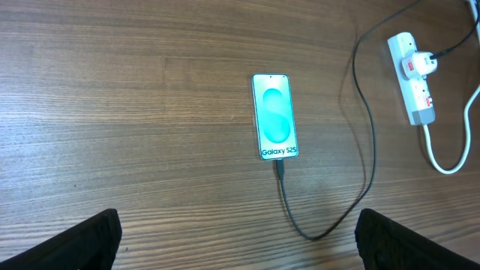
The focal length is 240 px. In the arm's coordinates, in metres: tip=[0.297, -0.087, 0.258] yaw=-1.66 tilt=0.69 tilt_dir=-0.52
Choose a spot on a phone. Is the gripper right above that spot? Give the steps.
Phone: pixel (272, 94)
Going straight down, the gripper lands at: (176, 186)
Gap right in the image ≈ 0.151 m
Gap up in the image ≈ 0.154 m
Image right, in the arm's axes = (cos(yaw), sin(yaw)) = (cos(-1.66), sin(-1.66)) = (-0.089, -0.996)
Image up, in the arm's axes = (-sin(yaw), cos(yaw)) = (0.996, -0.089)
Move = gap right × image right + gap up × image up = 0.151 × (-0.089, -0.996) + 0.154 × (0.996, -0.089) = (0.140, -0.164) m
Target = tip + move = (0.297, -0.087) + (0.140, -0.164) = (0.437, -0.251) m
Distance to move = √(0.140² + (-0.164)²) = 0.216 m
Lined up (within 0.02 m)? 0.216 ≥ 0.02, so no
